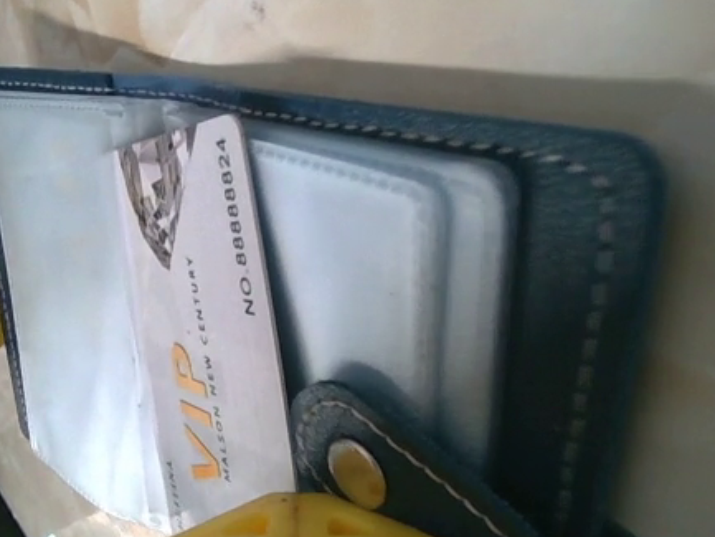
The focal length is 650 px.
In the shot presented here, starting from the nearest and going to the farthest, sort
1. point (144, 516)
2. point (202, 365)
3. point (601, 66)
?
point (601, 66)
point (202, 365)
point (144, 516)

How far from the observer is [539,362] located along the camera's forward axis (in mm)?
69

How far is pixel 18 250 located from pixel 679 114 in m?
0.139

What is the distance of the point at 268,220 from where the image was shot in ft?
0.284

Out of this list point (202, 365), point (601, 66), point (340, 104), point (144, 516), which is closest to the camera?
point (601, 66)

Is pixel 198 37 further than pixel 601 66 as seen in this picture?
Yes

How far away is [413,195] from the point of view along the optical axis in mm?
70

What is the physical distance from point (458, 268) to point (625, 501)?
1.22 inches

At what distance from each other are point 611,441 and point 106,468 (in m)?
0.119

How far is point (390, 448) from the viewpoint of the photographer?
0.077m

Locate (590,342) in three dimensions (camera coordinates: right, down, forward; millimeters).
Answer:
(22, 7, 65)

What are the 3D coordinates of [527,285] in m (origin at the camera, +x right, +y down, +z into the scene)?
(0.017, 0.002, 0.067)

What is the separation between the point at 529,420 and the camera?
0.071 metres

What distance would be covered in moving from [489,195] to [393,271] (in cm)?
1.4

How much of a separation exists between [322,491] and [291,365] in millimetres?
18

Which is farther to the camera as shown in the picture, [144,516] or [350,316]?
[144,516]

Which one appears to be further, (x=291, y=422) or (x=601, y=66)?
(x=291, y=422)

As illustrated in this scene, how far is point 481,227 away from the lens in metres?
0.067

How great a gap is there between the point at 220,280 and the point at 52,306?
7.1 cm

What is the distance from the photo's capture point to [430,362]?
0.244 ft

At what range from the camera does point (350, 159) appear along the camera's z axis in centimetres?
7.5

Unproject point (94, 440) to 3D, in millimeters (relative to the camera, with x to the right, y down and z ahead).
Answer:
(-61, 40, 146)

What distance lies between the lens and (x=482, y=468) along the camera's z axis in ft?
0.247
